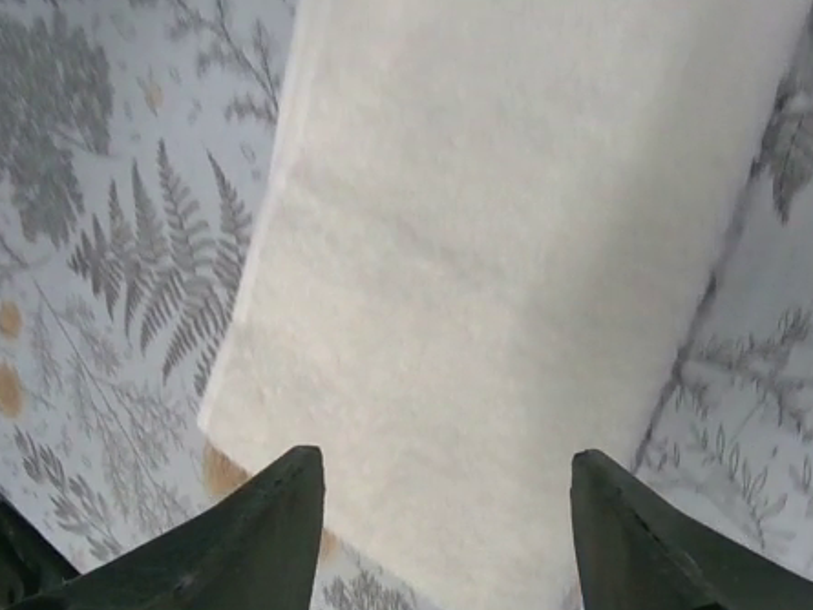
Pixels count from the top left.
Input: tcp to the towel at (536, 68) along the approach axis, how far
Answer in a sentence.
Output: Ignoring sideways offset, the towel at (536, 68) is ahead of the fingertips along the approach axis by 129 millimetres.
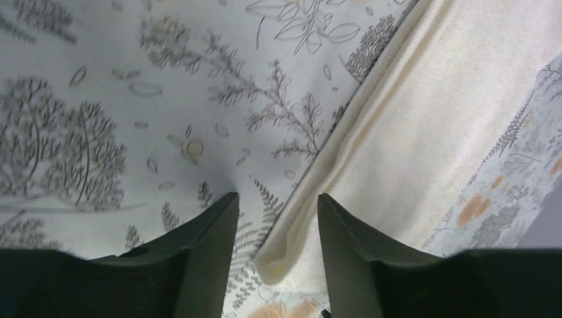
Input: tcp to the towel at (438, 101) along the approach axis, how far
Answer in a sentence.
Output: Ignoring sideways offset, the towel at (438, 101) is ahead of the fingertips along the approach axis by 71 millimetres.
